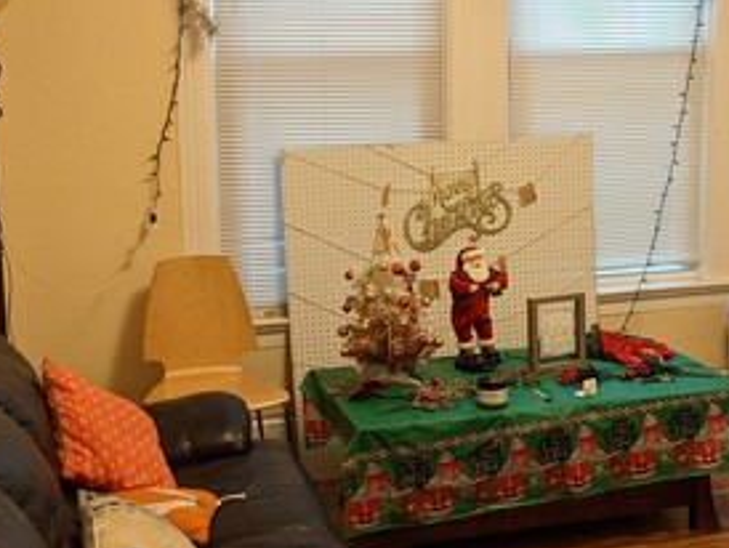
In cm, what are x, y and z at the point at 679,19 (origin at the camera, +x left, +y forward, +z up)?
(-118, 458, 95)

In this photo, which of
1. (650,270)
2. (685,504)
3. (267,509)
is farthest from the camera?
(650,270)

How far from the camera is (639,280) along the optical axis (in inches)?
186

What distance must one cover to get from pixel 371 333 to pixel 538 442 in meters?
0.60

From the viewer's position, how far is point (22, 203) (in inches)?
165

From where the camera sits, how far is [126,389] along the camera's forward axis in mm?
4349

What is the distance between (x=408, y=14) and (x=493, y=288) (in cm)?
106

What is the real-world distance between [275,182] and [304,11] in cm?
59

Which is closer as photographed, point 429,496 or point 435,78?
point 429,496

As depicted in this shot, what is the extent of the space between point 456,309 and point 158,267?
0.99 m

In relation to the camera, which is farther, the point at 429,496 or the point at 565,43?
the point at 565,43

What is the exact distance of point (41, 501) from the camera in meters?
2.50

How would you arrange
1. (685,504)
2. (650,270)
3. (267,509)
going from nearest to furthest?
(267,509)
(685,504)
(650,270)

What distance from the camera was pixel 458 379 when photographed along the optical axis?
13.0ft

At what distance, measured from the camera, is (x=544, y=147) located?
14.7ft

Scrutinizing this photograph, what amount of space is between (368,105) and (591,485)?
5.11ft

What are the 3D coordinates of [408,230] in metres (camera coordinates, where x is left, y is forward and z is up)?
(-0.15, 4.36, 0.15)

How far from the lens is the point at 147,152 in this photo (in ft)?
13.9

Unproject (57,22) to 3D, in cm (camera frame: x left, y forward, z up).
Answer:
(98, 412, 81)

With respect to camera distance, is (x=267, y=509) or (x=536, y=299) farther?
(x=536, y=299)

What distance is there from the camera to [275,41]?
431 cm

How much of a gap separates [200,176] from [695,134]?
186 cm

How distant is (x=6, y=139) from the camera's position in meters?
4.15
